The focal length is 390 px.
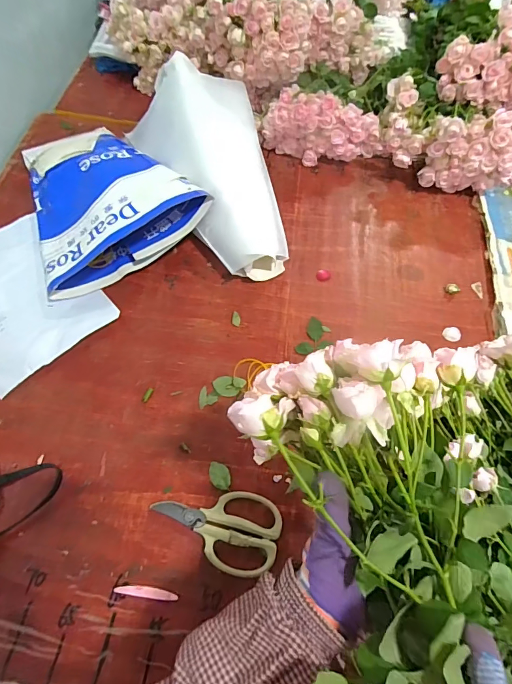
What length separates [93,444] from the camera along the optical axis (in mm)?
539

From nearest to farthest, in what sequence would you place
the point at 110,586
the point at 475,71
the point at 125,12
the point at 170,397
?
the point at 110,586
the point at 170,397
the point at 475,71
the point at 125,12

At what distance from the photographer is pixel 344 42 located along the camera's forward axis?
809 mm

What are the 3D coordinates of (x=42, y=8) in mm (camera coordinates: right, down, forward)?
(-472, -736, 865)

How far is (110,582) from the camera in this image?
0.47 meters

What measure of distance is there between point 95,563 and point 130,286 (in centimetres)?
39.9

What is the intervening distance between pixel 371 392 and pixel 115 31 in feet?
3.27

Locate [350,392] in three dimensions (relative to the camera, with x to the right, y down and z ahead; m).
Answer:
(0.063, 0.034, 0.262)

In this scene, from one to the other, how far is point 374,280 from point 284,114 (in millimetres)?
357

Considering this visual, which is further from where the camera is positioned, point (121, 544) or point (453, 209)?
point (453, 209)

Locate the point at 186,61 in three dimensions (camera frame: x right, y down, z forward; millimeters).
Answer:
(-130, -523, 731)

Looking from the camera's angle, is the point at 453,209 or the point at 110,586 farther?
the point at 453,209

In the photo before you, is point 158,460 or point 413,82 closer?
point 158,460

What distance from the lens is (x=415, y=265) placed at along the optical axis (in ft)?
2.29

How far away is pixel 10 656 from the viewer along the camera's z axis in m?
0.44

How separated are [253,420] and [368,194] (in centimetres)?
64.3

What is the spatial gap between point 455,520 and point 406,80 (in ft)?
2.58

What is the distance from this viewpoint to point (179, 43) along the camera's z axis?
2.587 feet

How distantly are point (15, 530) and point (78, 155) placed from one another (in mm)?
605

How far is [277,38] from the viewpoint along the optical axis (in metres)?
0.72

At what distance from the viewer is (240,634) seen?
0.29 m

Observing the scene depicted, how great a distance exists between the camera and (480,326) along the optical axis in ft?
2.10

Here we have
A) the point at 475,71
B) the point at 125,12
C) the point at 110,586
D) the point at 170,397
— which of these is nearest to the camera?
the point at 110,586
